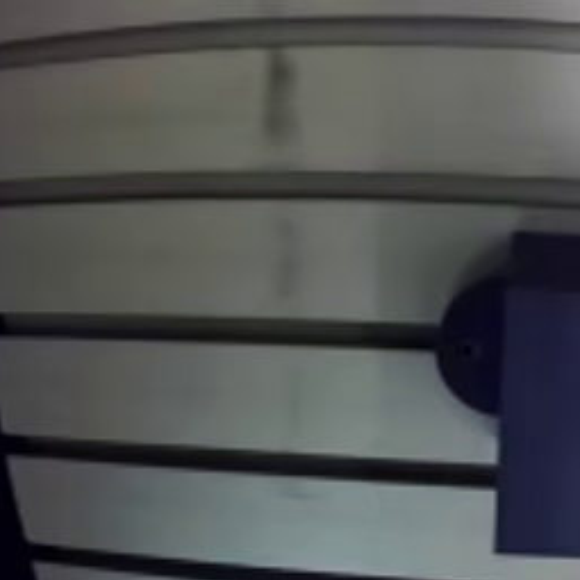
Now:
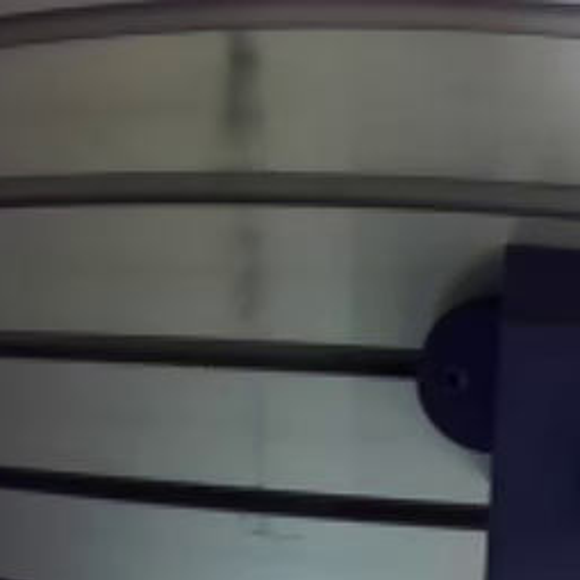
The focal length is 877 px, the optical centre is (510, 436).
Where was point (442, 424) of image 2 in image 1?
[458, 390]
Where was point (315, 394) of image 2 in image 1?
[345, 367]
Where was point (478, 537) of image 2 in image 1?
[489, 496]
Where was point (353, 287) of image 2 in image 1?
[379, 271]
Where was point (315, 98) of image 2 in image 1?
[344, 106]
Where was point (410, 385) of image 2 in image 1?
[430, 357]
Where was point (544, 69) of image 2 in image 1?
[544, 78]
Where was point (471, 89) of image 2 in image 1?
[481, 97]
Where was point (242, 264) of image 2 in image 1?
[280, 252]
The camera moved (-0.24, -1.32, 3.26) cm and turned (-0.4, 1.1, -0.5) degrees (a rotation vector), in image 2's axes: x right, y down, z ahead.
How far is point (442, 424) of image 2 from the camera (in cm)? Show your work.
In image 1: (458, 390)
Lens distortion: small
Without the rotation = (458, 390) rotated by (0.4, -1.1, 0.5) degrees = (441, 383)
Disparity in y = 383 - 424 = -41 px
Pixels from centre = 383 - 436 = -53 px
Depth = (focal length * move down - pixels from centre * move ahead) / disparity = (877 * (-1.32) - (-53) * 3.26) / (-41) = (-1157.64 - (-172.78)) / (-41) = -984.86 / (-41) = 24.0 cm
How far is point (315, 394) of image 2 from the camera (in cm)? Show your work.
In image 1: (345, 367)
Lens distortion: small
Without the rotation = (345, 367) rotated by (0.4, -1.1, 0.5) degrees = (328, 359)
Disparity in y = 359 - 394 = -35 px
Pixels from centre = 359 - 436 = -77 px
Depth = (focal length * move down - pixels from centre * move ahead) / disparity = (877 * (-1.32) - (-77) * 3.26) / (-35) = (-1157.64 - (-251.02)) / (-35) = -906.62 / (-35) = 25.9 cm
